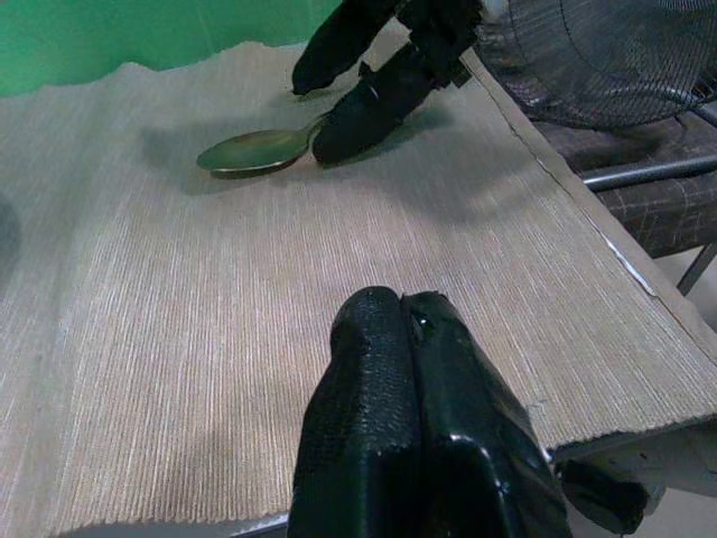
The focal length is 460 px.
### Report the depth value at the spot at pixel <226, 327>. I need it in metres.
0.174 metres.

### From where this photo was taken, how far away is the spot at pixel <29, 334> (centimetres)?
I'd say 18.1 centimetres.

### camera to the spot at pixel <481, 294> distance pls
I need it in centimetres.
Estimated at 17.3 centimetres.

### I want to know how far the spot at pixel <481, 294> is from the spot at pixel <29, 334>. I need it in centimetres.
roughly 17.8 centimetres

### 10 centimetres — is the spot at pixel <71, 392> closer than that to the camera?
no

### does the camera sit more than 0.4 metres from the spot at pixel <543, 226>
no

